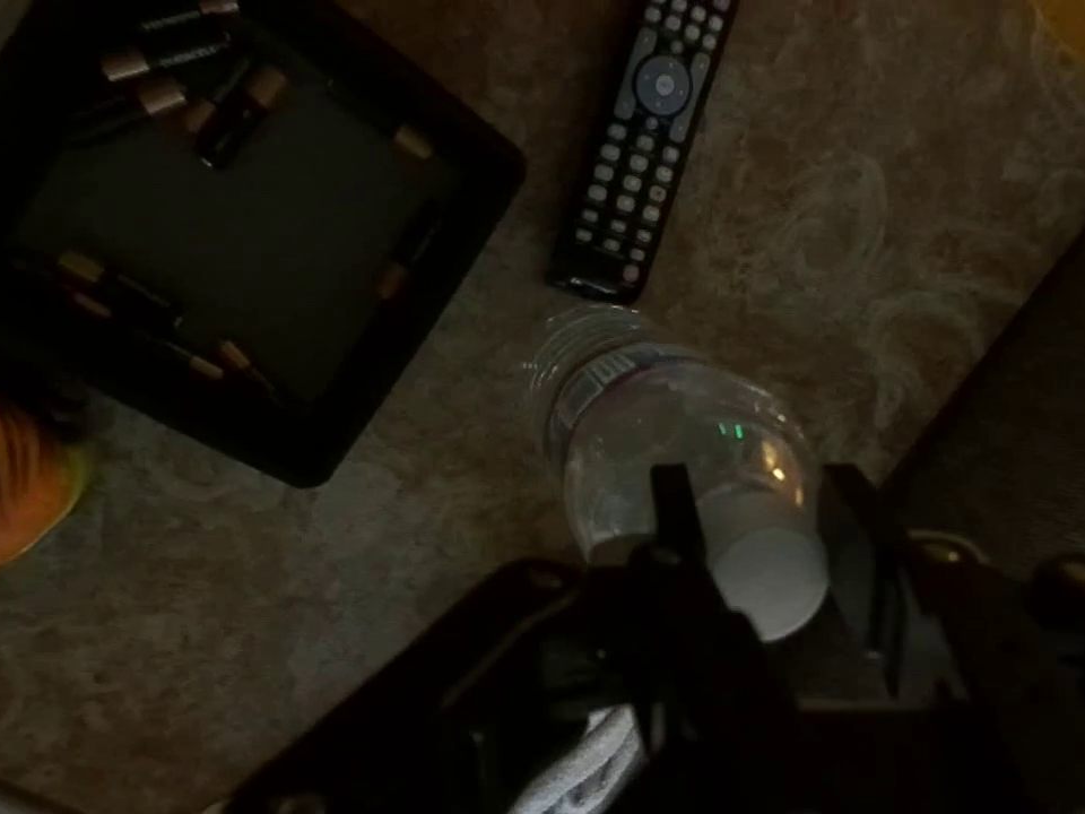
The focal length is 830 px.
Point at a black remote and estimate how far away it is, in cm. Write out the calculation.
Pixel: (617, 213)
Opposite edges: (600, 127), (687, 157)
Apparent span = sqrt((687 - 600)^2 + (157 - 127)^2) = 92 px
True span: about 4.3 cm
Depth = focal length * true span / apparent span = 830 * 4.3 / 92 = 38.8 cm
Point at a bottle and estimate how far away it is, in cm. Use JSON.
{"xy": [636, 408], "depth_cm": 19.9}
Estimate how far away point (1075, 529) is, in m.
0.406
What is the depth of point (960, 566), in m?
0.125
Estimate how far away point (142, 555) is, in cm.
38.4
